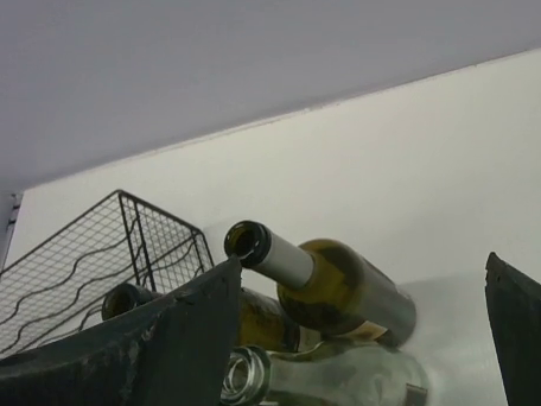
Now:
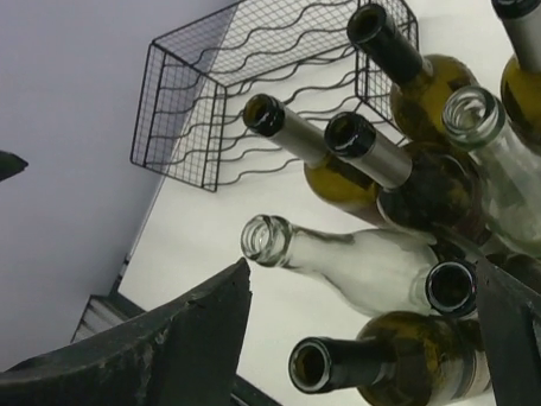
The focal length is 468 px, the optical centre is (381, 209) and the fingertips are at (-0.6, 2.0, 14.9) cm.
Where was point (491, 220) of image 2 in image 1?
out of view
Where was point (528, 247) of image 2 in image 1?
out of view
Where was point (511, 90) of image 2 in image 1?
[296, 299]
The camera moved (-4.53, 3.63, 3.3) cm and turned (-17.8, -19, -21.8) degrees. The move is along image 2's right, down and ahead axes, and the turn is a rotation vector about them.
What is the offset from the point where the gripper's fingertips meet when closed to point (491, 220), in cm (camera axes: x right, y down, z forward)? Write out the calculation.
Same point in image 1: out of view, so can't triangulate
Estimated depth ~ 35.4 cm
Right of the camera = (x - centre x) * depth / focal length = (491 - 381) * 35.4 / 468 = 8.3 cm
Down from the camera = (y - centre y) * depth / focal length = (220 - 209) * 35.4 / 468 = 0.8 cm
From the fingertips = (right, down, depth) - fingertips = (8.3, 0.8, 35.4) - (-0.6, 2.0, 14.9) = (8.9, -1.2, 20.5) cm
Between the fingers? no
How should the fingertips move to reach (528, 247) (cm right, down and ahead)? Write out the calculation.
Same point in image 1: out of view, so can't triangulate
Estimated depth ~ 35.6 cm
Right of the camera = (x - centre x) * depth / focal length = (528 - 381) * 35.6 / 468 = 11.2 cm
Down from the camera = (y - centre y) * depth / focal length = (247 - 209) * 35.6 / 468 = 2.9 cm
From the fingertips = (right, down, depth) - fingertips = (11.2, 2.9, 35.6) - (-0.6, 2.0, 14.9) = (11.8, 0.9, 20.7) cm
Between the fingers? no
